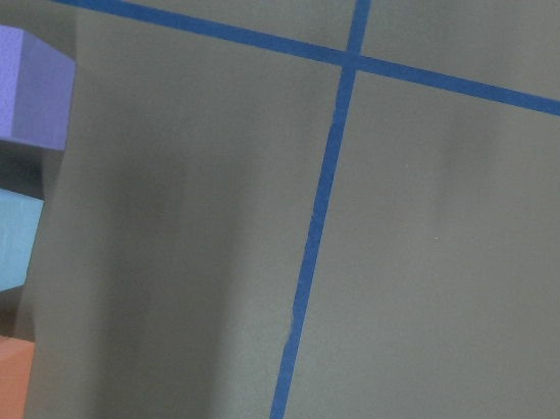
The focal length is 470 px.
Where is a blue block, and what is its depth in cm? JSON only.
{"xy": [18, 209], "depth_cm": 30.1}
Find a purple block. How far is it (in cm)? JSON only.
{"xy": [37, 75], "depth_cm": 27.8}
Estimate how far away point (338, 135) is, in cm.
32.9
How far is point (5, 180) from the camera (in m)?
0.323
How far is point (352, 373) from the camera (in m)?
0.344
